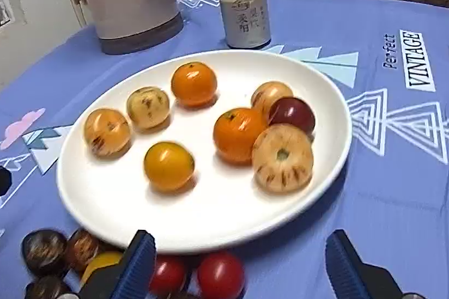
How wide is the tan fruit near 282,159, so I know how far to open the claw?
A grasp on the tan fruit near 282,159 requires a jaw opening of about 4.3 centimetres.

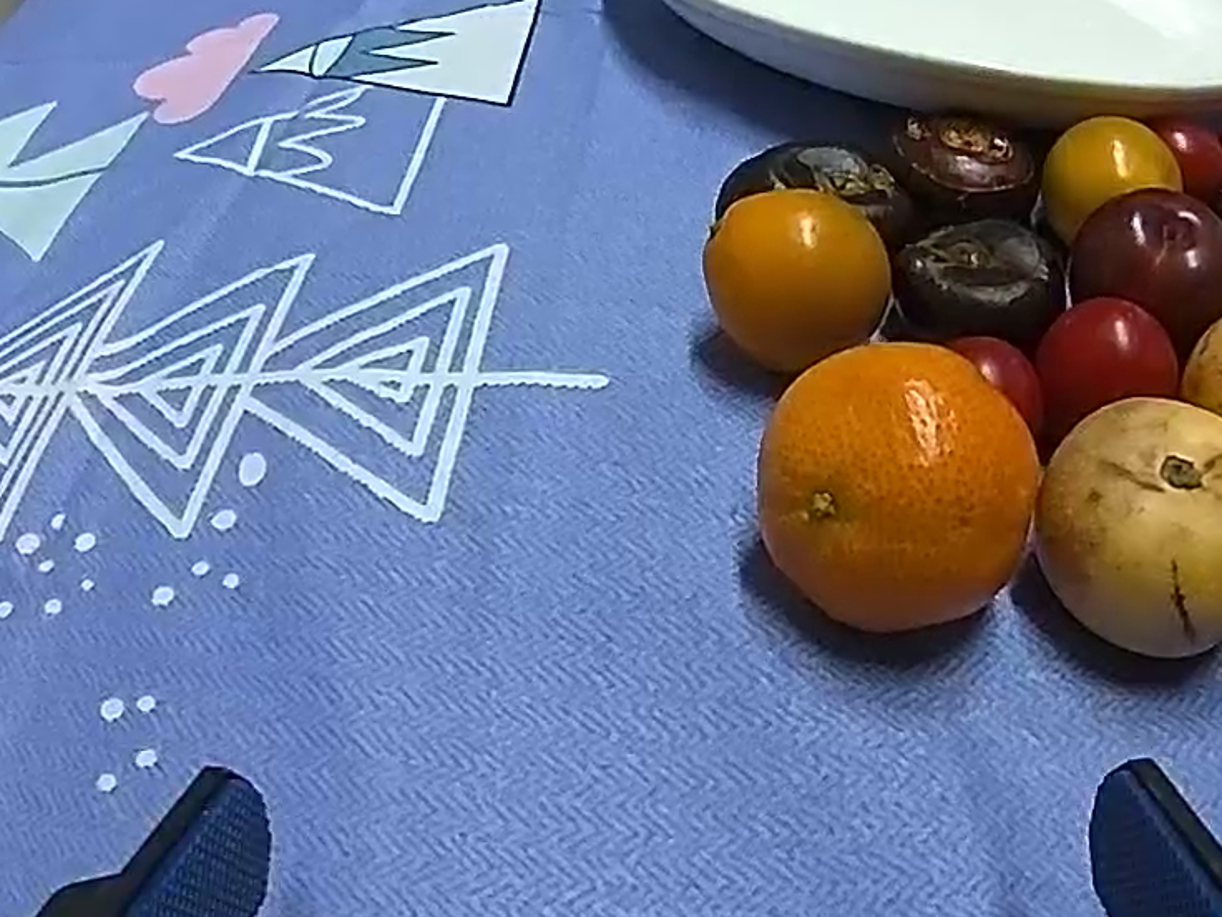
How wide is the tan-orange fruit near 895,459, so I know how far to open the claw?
A grasp on the tan-orange fruit near 895,459 requires a jaw opening of about 4.5 centimetres.

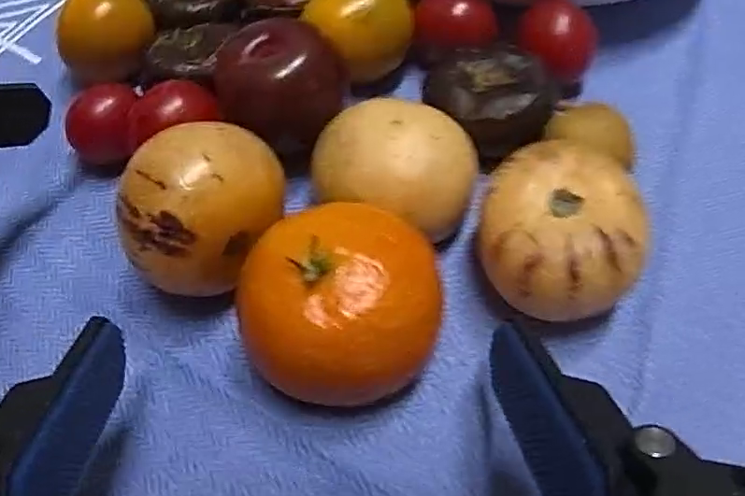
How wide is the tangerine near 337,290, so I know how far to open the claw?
A grasp on the tangerine near 337,290 requires a jaw opening of about 4.3 centimetres.

